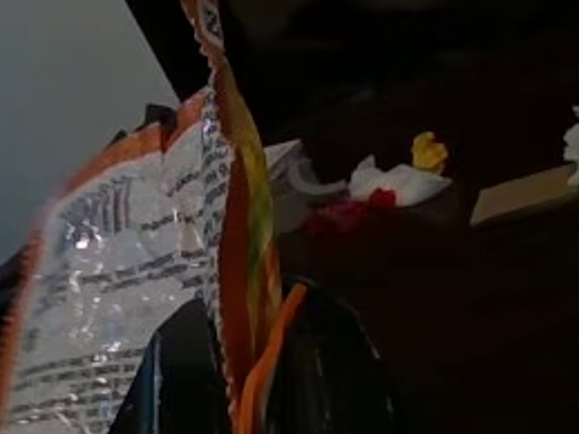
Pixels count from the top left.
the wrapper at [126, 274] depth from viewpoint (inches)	5.6
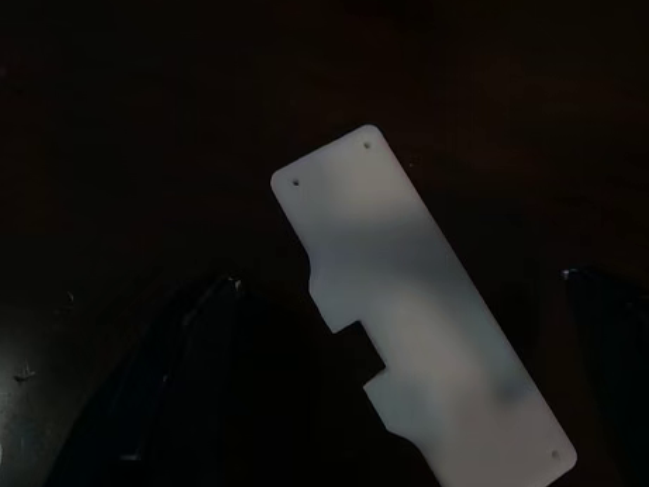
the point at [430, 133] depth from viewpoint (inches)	5.0
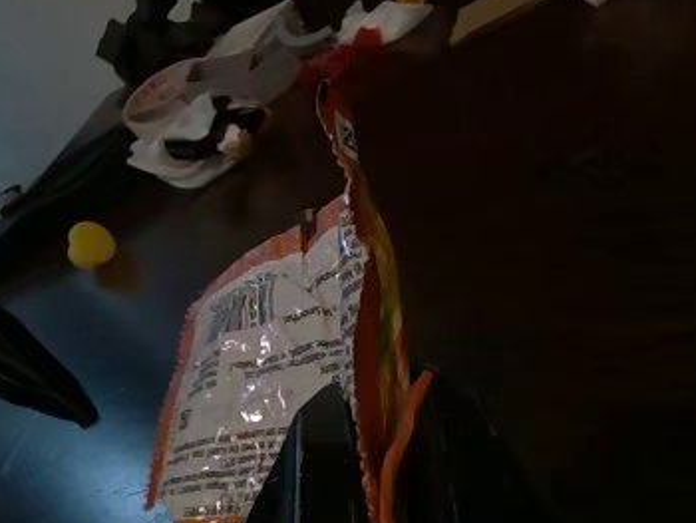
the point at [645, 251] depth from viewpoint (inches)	9.0
